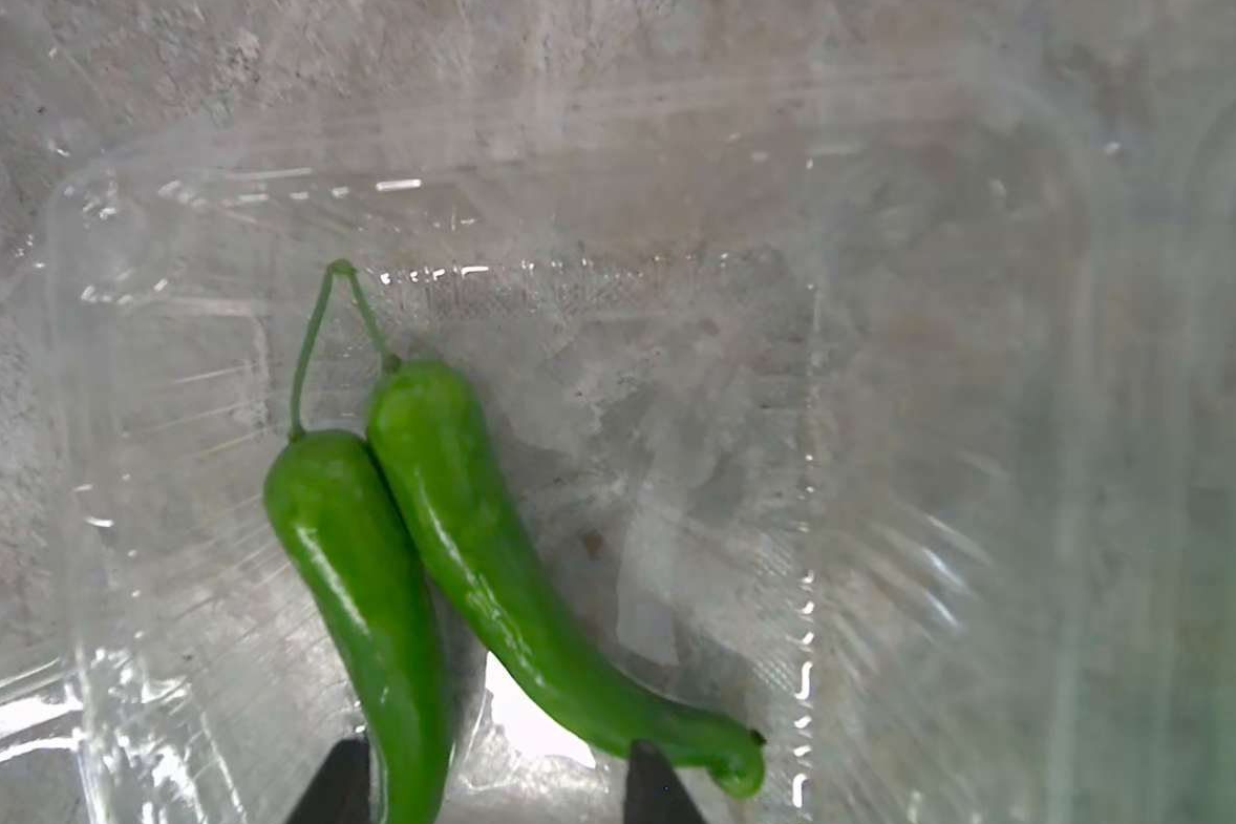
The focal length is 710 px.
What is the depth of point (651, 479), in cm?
14.6
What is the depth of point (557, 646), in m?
0.132
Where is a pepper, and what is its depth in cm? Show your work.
Position in the image: (430, 435)
Edge pixels: (375, 390), (686, 767)
Size in pixels = √((686 - 375)² + (767 - 390)²) = 489 px
True size ≈ 9.0 cm
Distance from the camera = focal length · true size / size in pixels = 710 · 9.0 / 489 = 13.1 cm
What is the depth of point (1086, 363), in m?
0.131
